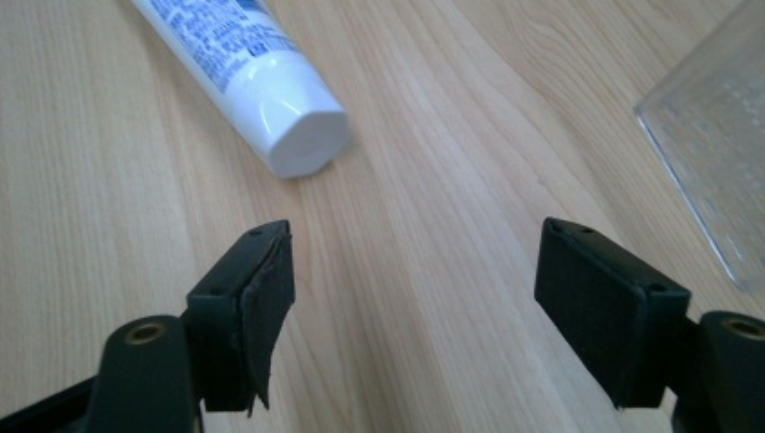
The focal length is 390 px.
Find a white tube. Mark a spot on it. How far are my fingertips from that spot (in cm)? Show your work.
Where the fingertips would meet: at (412, 239), depth ≈ 11.2 cm
White tube: at (224, 36), depth ≈ 14.8 cm
Forward = object depth - fingertip depth = 14.8 - 11.2 = 3.6 cm
Right of the fingertips ≈ -6.8 cm
Down from the fingertips ≈ -7.4 cm
Total distance = √(forward² + right² + down²) = √(3.6² + (-6.8)² + (-7.4)²) = 10.7 cm
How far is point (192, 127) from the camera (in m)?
0.172
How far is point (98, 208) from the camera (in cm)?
15.6
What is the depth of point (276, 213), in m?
0.162
